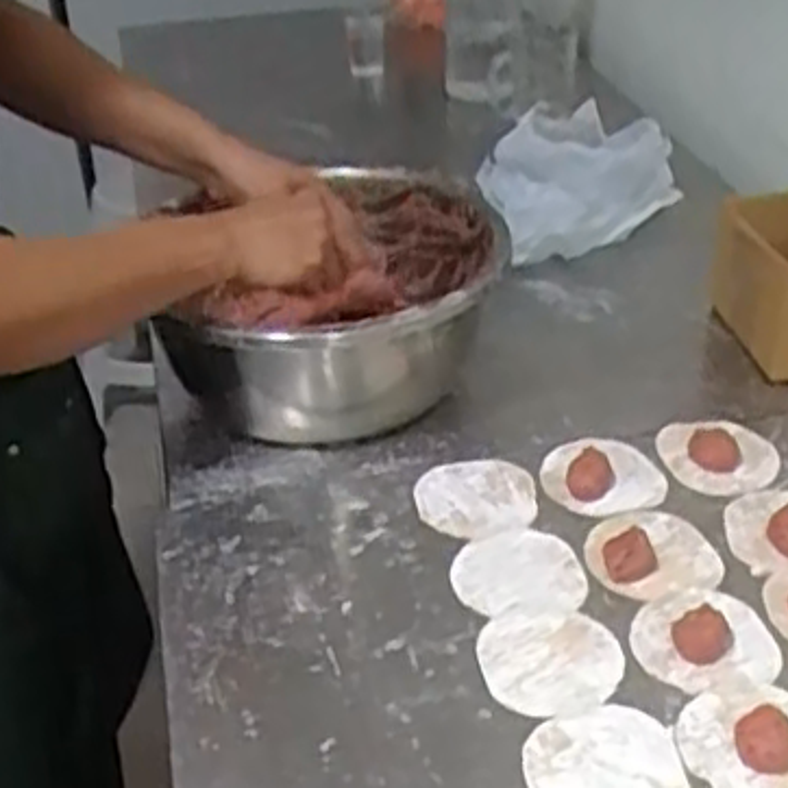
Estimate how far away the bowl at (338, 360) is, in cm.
94.1
